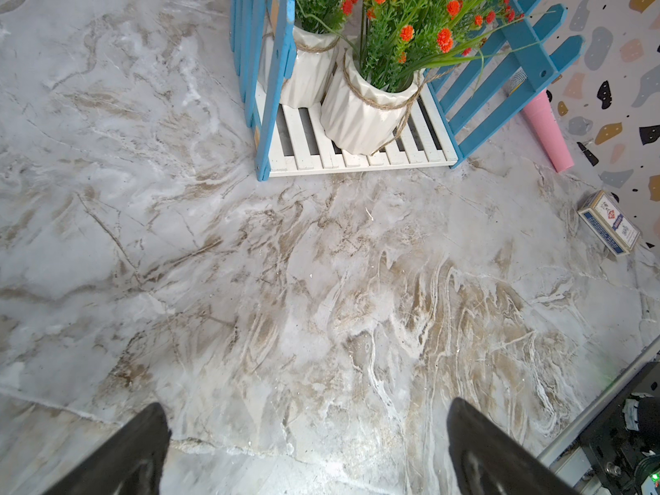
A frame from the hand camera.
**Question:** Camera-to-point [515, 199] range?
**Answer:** Around 17.7 inches.

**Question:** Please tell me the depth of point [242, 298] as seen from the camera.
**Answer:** 10.3 inches from the camera.

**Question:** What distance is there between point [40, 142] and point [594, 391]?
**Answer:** The distance is about 26.6 inches.

